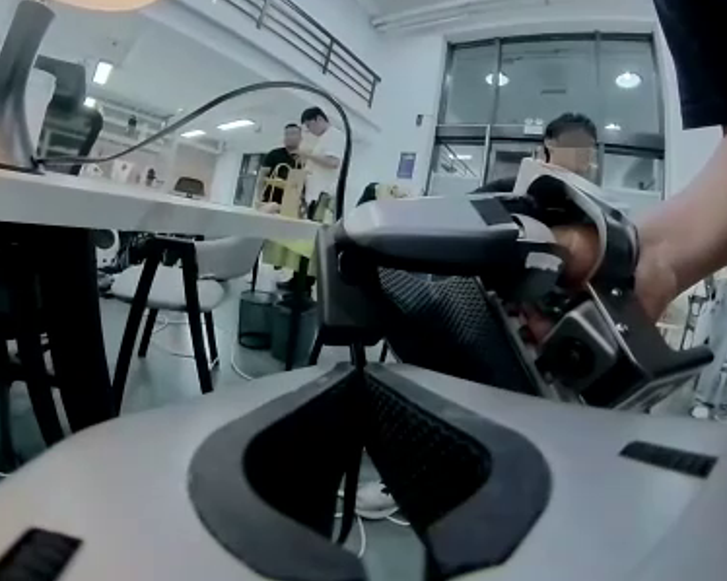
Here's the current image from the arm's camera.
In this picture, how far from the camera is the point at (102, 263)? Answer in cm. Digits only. 181.1
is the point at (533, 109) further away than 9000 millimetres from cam no
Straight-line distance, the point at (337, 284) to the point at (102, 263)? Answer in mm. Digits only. 2605
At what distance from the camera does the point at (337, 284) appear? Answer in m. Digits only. 0.121
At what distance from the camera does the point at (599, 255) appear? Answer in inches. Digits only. 4.7
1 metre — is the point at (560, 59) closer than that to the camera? no
